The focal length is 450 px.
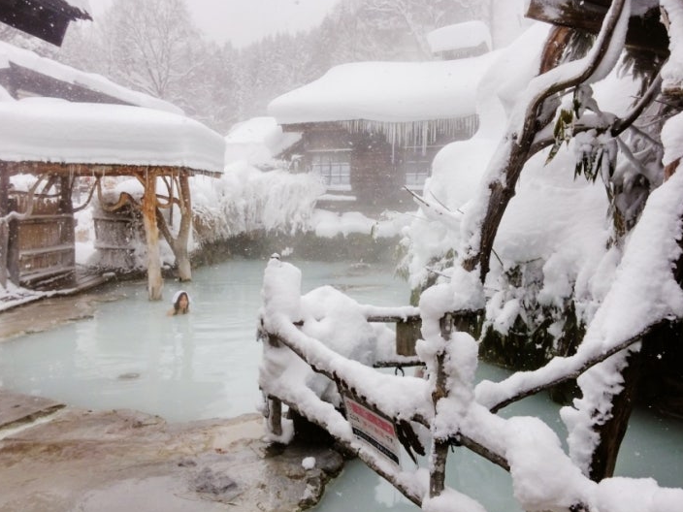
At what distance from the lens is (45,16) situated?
3.13 metres

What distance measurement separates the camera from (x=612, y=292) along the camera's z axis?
68.7 inches

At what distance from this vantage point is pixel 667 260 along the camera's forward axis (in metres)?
1.64

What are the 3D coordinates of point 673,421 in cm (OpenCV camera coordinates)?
(342, 170, 468)

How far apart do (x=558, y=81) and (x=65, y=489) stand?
4.02 metres

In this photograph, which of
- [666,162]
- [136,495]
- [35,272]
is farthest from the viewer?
[35,272]

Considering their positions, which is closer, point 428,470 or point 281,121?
point 428,470

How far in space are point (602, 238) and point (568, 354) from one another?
124 centimetres

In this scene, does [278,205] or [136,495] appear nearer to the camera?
[136,495]

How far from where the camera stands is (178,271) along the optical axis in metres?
13.0

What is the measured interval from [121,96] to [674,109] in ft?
64.7

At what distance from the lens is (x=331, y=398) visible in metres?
3.62

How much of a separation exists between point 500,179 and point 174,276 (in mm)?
11658

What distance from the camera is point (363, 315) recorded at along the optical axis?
12.8 ft

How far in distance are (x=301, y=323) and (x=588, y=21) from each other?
2.96 metres

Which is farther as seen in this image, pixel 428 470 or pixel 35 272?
pixel 35 272

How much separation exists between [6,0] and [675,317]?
4021 mm

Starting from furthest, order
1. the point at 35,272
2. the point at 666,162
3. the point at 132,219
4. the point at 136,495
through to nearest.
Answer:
the point at 132,219 > the point at 35,272 > the point at 136,495 > the point at 666,162

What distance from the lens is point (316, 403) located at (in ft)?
10.1

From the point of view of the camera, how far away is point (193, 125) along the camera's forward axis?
901cm

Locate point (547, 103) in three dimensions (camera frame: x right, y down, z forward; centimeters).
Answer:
(136, -101, 298)

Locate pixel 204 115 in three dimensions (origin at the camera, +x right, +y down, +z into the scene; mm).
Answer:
(-10752, -10980, 35145)

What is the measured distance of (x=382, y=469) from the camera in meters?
2.34
